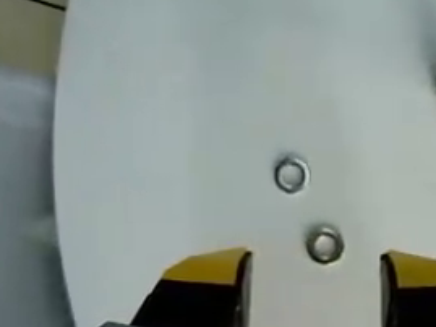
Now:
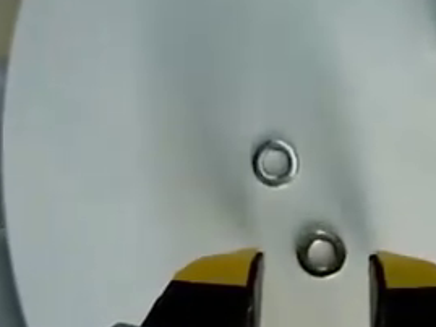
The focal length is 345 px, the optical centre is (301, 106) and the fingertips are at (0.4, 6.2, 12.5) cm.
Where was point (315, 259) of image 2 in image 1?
[321, 249]
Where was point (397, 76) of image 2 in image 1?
[391, 109]
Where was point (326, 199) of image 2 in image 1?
[330, 205]
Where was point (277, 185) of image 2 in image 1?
[293, 192]
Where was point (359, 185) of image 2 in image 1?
[356, 195]
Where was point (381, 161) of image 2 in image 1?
[375, 176]
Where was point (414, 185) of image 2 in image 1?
[400, 196]
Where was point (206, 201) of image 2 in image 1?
[235, 204]
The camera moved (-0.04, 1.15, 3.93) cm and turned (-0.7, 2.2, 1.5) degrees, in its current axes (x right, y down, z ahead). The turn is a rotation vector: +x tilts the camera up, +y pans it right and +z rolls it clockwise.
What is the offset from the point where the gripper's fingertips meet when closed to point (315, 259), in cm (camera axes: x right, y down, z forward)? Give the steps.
Same point in image 1: (321, 249)
Lens distortion: too large to triangulate
Depth ≈ 12.7 cm
Right of the camera ≈ 0.6 cm
Down from the camera ≈ 6.1 cm
From the fingertips = (right, down, depth) - fingertips = (0.6, 6.1, 12.7) - (0.4, 6.2, 12.5) = (0.2, -0.1, 0.2) cm
Between the fingers? yes
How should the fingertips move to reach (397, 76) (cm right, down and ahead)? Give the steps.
Same point in image 1: (391, 109)
Lens distortion: small
With the camera's turn undone = (391, 109) rotated by (0.7, -2.2, -1.5) degrees = (377, 103)
Parallax in y = 103 - 76 = 27 px
Pixels from centre = 103 - 106 = -3 px
Depth = (focal length * move down - pixels from centre * move ahead) / parallax = (345 * 1.15 - (-3) * 3.93) / 27 = (396.75 - (-11.79)) / 27 = 408.54 / 27 = 15.1 cm
Right of the camera ≈ 4.4 cm
Down from the camera ≈ -1.3 cm
From the fingertips = (right, down, depth) - fingertips = (4.4, -1.3, 15.1) - (0.4, 6.2, 12.5) = (4.0, -7.5, 2.6) cm
Between the fingers? no
